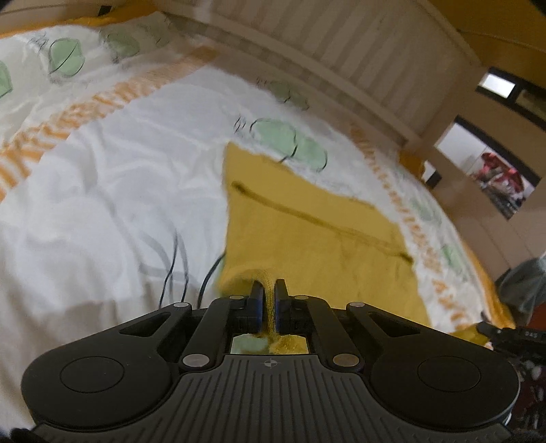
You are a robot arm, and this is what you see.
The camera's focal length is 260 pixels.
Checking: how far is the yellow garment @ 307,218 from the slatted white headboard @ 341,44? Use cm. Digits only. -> 115.0
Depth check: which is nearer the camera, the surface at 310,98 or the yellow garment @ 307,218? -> yellow garment @ 307,218
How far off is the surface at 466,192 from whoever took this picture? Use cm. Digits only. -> 95.1
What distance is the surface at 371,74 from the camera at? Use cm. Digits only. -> 111.0
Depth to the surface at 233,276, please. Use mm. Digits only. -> 246
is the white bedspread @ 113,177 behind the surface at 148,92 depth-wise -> No.
